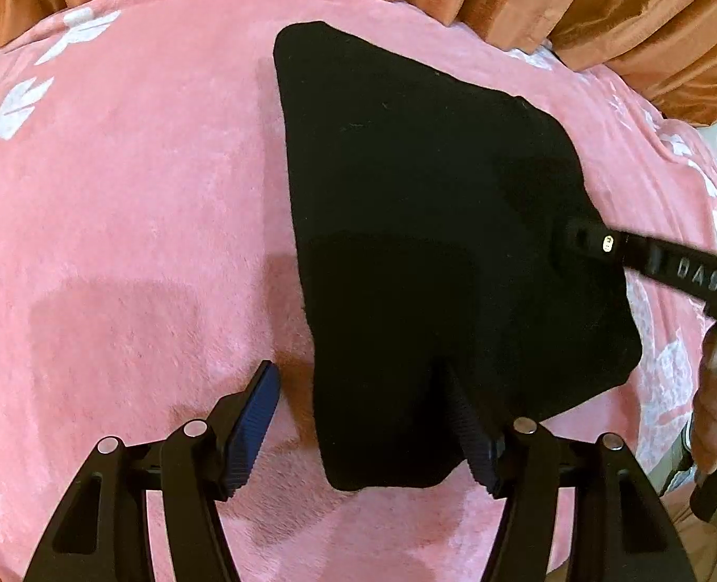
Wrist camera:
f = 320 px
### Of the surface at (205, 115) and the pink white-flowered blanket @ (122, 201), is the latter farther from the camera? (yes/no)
No

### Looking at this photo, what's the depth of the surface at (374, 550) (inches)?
4.4 inches

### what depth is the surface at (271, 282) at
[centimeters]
14.5 centimeters

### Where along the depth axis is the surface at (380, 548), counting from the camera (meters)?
0.112 meters

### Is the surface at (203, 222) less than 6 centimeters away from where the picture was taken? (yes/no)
No

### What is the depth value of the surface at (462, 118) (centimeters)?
17.8 centimeters

